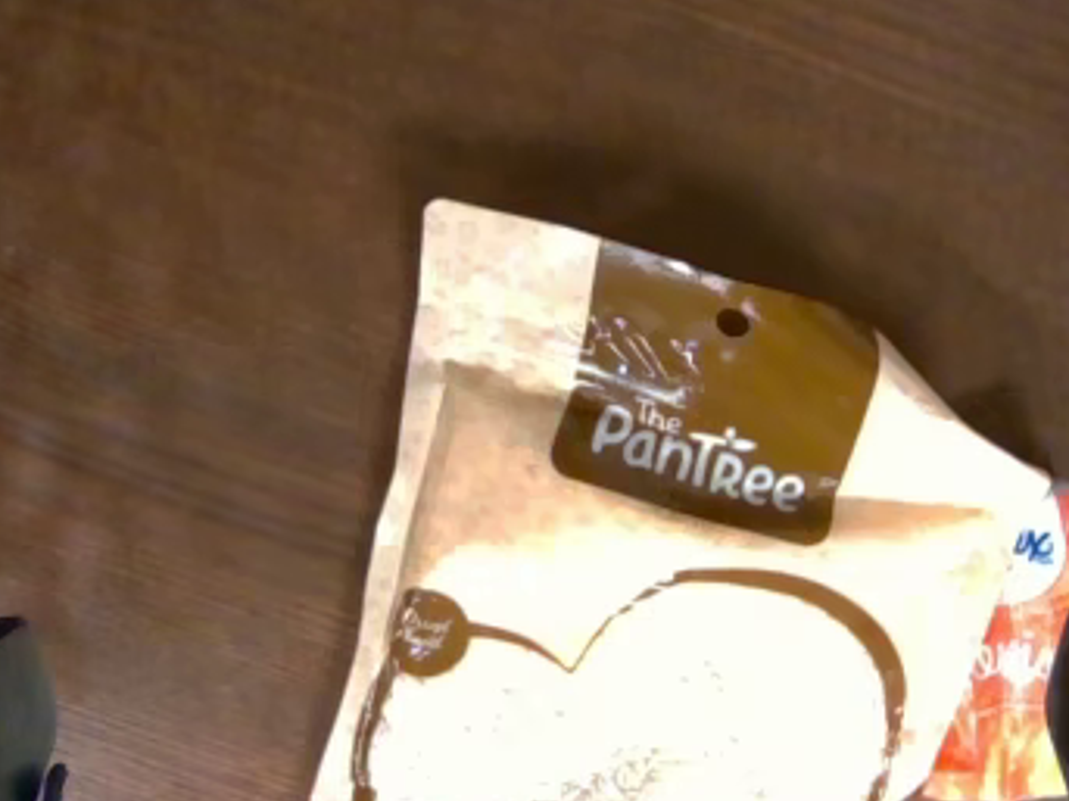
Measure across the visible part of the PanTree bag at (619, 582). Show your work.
Actual size ~ 15.2 cm
Edges: (378, 535), (978, 652)
Size in pixels = sqrt((978 - 378)**2 + (652 - 535)**2) = 611 px
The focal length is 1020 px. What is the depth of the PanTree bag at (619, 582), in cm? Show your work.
Depth = focal length * actual size / size in pixels = 1020 * 15.2 / 611 = 25.4 cm
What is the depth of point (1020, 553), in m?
0.243
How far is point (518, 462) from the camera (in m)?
0.256
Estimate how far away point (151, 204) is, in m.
0.279
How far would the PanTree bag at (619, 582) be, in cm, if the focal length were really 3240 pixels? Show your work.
Depth = focal length * actual size / size in pixels = 3240 * 15.2 / 611 = 80.6 cm
